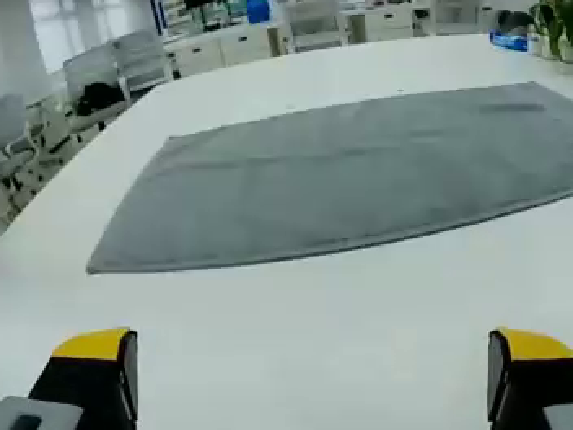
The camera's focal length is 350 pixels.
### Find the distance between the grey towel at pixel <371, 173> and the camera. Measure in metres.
approx. 0.362m

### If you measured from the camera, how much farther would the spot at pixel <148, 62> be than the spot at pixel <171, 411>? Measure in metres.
approx. 2.310m

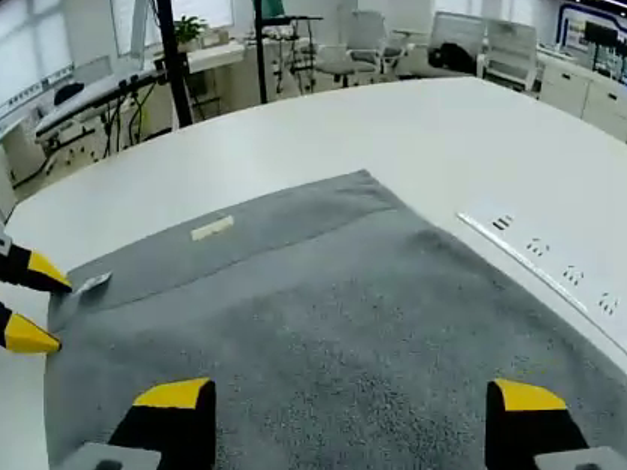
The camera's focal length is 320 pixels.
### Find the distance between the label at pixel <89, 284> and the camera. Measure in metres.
approx. 0.232m

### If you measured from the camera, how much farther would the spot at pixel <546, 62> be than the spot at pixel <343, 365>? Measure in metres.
approx. 1.455m

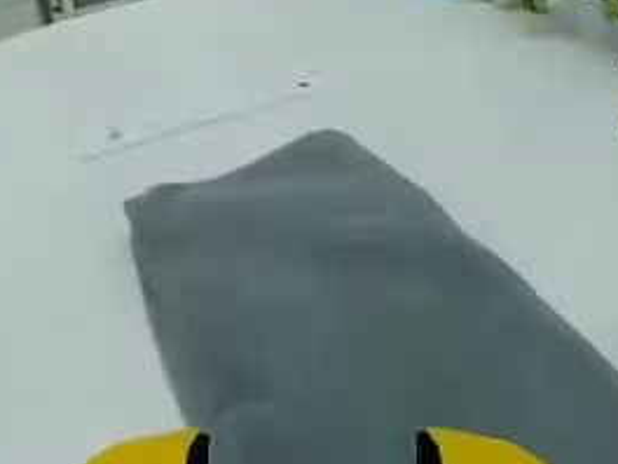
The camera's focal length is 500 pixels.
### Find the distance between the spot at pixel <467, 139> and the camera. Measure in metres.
approx. 0.421m

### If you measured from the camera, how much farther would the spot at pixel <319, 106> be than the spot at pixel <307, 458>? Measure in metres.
approx. 0.269m

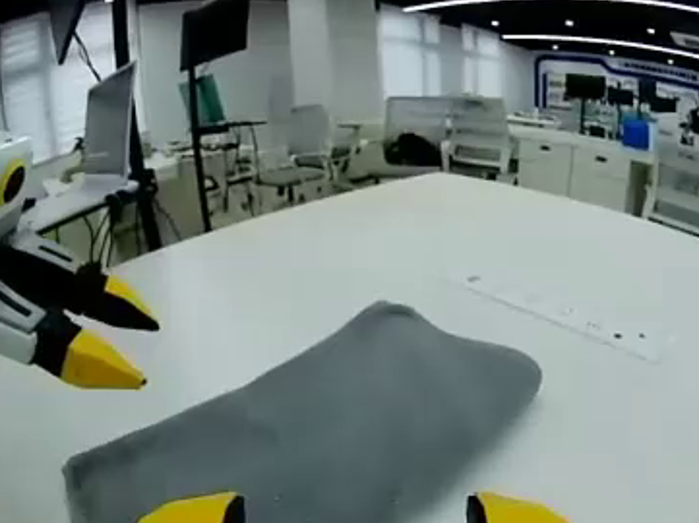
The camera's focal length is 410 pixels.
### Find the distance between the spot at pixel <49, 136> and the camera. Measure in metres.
approx. 3.464m

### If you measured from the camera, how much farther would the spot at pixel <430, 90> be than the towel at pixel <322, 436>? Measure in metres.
approx. 5.721m

